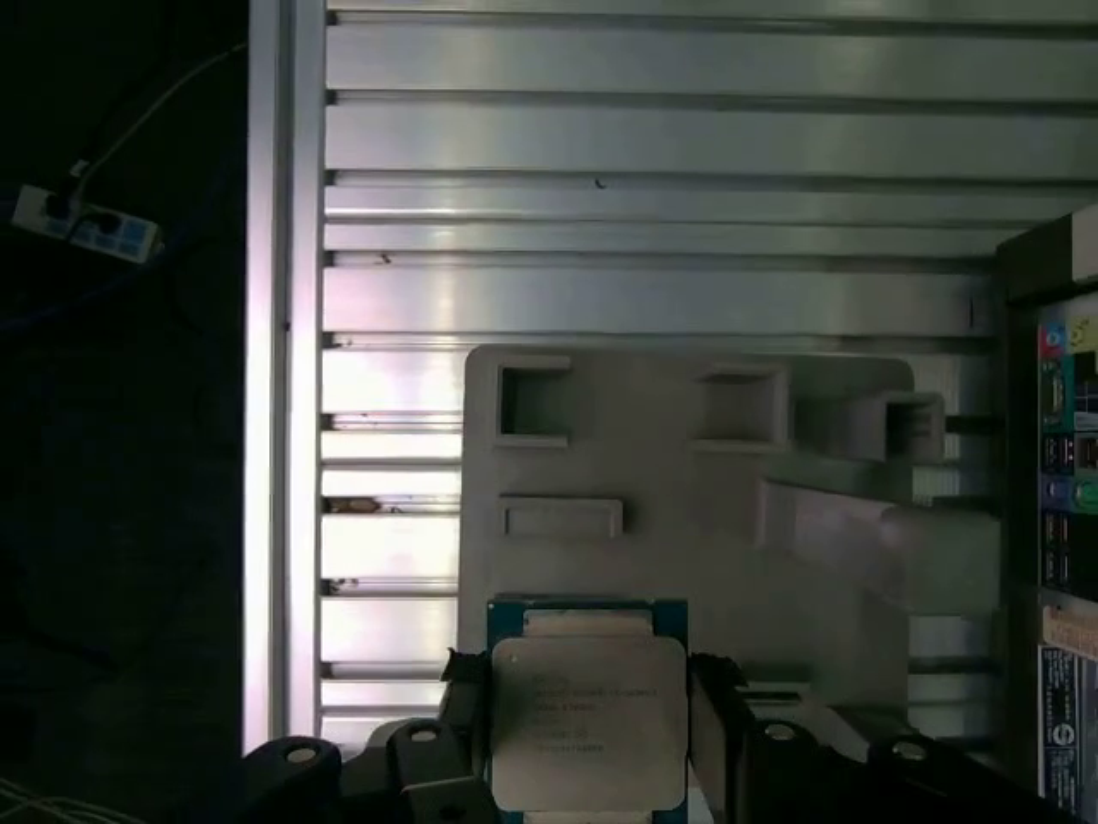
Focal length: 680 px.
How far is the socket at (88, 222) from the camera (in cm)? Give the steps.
Physical span ≈ 7.4 cm
Edges: (81, 248), (94, 205)
Span in the image = sqrt((94 - 81)^2 + (248 - 205)^2) = 45 px
Distance from the camera = focal length * physical span / span in the image = 680 * 7.4 / 45 = 111.8 cm
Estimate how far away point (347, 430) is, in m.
0.330
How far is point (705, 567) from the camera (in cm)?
32.4
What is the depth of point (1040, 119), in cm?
33.7
